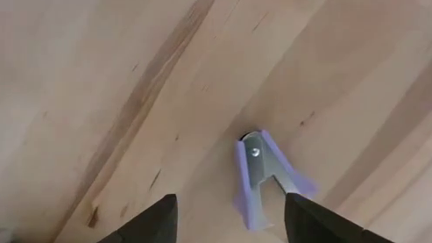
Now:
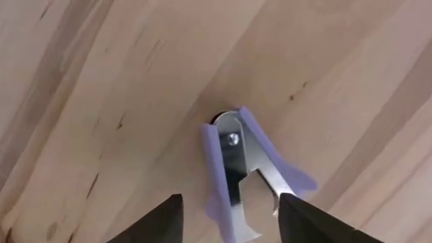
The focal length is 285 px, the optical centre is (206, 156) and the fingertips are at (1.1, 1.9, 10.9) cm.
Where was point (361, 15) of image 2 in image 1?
[354, 66]
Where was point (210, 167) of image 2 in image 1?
[238, 171]
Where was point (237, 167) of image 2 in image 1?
[257, 173]
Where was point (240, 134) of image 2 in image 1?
[261, 149]
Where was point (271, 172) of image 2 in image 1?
[283, 178]
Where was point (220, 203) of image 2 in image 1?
[244, 198]
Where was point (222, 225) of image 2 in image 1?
[245, 215]
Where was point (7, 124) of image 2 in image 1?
[104, 135]
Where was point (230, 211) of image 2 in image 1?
[251, 205]
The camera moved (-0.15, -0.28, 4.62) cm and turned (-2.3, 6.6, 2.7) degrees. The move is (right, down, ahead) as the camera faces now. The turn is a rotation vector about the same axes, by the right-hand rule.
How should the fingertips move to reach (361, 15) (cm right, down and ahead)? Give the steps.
In image 1: (354, 66)
Lens distortion: small
Corrected for the turn = (354, 66) rotated by (2.3, -6.6, -2.7) degrees = (312, 52)
Shift in x = 312 - 361 = -49 px
Pixels from centre = 312 - 206 = 106 px
Depth = (focal length * move right - pixels from centre * move ahead) / shift = (285 * (-0.15) - 106 * 4.62) / (-49) = (-42.75 - 489.72) / (-49) = -532.47 / (-49) = 10.9 cm
Right of the camera = (x - centre x) * depth / focal length = (361 - 206) * 10.9 / 285 = 5.9 cm
Down from the camera = (y - centre y) * depth / focal length = (15 - 156) * 10.9 / 285 = -5.4 cm
From the fingertips = (right, down, depth) - fingertips = (5.9, -5.4, 10.9) - (1.1, 1.9, 10.9) = (4.8, -7.3, 0.0) cm
If I closed now, would that point be between the fingertips? no
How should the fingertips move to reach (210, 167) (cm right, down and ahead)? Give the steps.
In image 1: (238, 171)
Lens distortion: small
Corrected for the turn = (238, 171) rotated by (2.3, -6.6, -2.7) degrees = (205, 159)
Shift in y = 159 - 167 = -8 px, too small to triangulate
Depth ≈ 12.1 cm
Right of the camera = (x - centre x) * depth / focal length = (210 - 206) * 12.1 / 285 = 0.2 cm
Down from the camera = (y - centre y) * depth / focal length = (167 - 156) * 12.1 / 285 = 0.5 cm
From the fingertips = (right, down, depth) - fingertips = (0.2, 0.5, 12.1) - (1.1, 1.9, 10.9) = (-0.9, -1.4, 1.2) cm
If I closed now, would that point be between the fingertips? no
